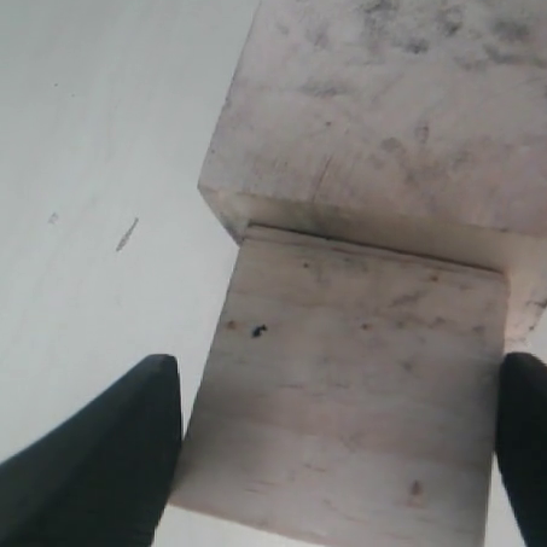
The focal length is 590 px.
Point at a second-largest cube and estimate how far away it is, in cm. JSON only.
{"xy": [350, 414], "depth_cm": 11.3}
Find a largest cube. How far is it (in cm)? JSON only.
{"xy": [423, 99], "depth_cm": 11.8}
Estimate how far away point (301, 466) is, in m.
0.111
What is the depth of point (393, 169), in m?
0.113
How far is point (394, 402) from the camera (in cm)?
11.2
